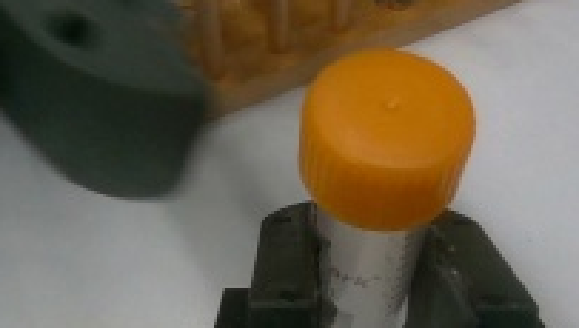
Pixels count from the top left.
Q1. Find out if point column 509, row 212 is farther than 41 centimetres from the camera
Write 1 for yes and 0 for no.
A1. 0

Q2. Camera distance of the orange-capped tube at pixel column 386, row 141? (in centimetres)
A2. Roughly 5.8 centimetres from the viewpoint.

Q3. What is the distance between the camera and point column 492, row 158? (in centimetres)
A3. Its depth is about 25.3 centimetres.

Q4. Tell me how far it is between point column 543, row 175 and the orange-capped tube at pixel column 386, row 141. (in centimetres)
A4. About 21.0 centimetres, straight-line.

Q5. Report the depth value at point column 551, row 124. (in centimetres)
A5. Looks like 26.4 centimetres.

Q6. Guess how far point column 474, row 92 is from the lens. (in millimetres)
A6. Somewhere near 277 millimetres.

